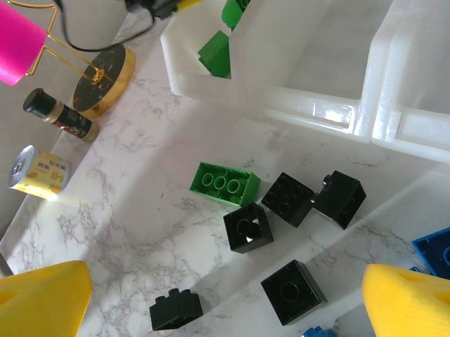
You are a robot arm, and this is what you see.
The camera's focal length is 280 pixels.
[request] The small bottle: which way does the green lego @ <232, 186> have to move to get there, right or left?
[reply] left
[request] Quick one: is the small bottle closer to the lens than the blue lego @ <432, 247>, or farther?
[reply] farther
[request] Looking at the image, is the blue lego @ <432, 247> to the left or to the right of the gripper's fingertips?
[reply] right
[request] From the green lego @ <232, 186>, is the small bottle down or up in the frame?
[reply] up
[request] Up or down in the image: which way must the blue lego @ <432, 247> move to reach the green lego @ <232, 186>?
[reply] up
